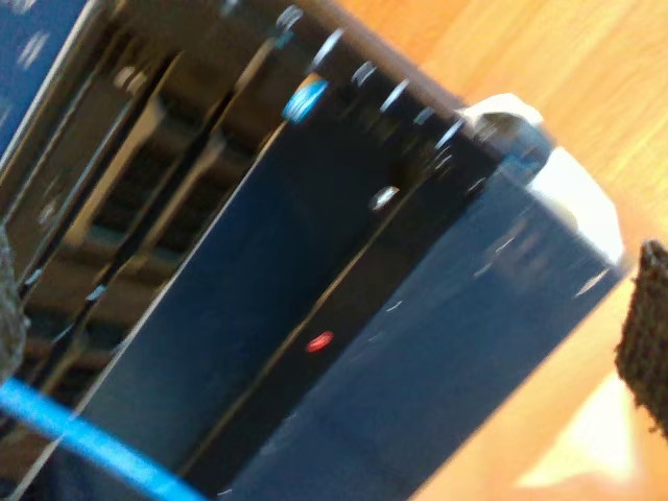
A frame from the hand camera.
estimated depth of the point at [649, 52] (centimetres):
42.1
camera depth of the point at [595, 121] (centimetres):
44.0
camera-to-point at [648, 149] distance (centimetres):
44.1
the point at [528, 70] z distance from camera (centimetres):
43.9
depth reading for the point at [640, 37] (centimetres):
41.9
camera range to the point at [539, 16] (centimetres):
43.2
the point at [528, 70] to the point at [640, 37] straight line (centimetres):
7.2
